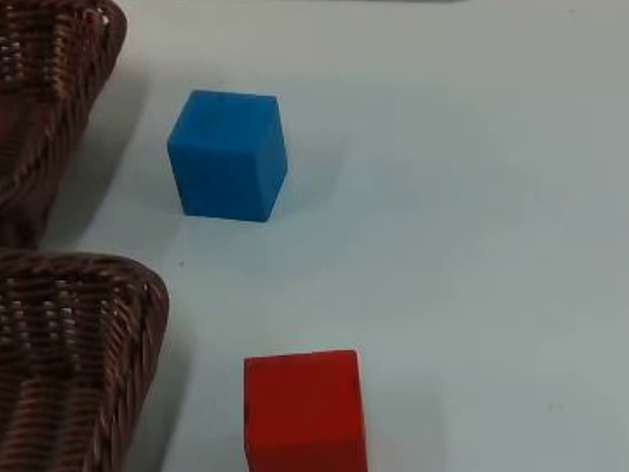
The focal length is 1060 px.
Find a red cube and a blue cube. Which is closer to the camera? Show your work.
Red cube: at (305, 431), depth ≈ 43.3 cm
Blue cube: at (227, 154), depth ≈ 55.7 cm
Comparison: 43.3 < 55.7
Answer: red cube
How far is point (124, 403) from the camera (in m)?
0.43
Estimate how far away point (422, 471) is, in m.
0.48
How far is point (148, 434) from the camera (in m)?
0.50
